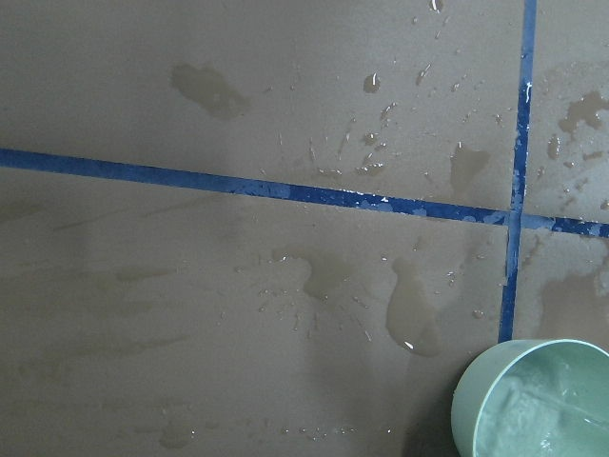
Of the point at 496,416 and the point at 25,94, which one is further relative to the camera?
the point at 496,416

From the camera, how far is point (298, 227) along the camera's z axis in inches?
10.91

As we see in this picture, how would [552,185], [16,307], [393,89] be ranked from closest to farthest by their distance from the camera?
[16,307], [393,89], [552,185]

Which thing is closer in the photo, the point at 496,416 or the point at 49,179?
the point at 49,179

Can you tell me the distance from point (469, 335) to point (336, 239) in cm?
11.6

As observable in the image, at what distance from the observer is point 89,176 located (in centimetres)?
25.1

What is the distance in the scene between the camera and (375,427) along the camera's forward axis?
0.289 m

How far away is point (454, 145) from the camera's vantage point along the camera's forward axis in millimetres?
300

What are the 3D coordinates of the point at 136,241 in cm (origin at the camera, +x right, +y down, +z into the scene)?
(-9.7, 0.6, 25.6)

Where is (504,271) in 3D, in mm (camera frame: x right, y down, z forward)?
(140, 28, 309)

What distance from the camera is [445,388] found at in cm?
30.0

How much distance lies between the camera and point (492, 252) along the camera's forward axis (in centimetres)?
30.7

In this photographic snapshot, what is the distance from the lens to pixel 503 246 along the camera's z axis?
1.014ft

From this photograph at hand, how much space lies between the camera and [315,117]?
0.279 metres

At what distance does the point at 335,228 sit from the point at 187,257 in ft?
0.304

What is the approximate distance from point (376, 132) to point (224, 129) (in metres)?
0.098

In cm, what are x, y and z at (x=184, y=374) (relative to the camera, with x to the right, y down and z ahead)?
(-7.2, 8.5, 26.3)

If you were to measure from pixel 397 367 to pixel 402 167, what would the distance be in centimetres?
13.2

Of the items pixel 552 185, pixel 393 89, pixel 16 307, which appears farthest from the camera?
pixel 552 185

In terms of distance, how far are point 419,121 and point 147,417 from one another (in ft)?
0.821

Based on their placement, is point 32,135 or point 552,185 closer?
point 32,135

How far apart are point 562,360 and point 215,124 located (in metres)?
0.274

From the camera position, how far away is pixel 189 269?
0.263 meters
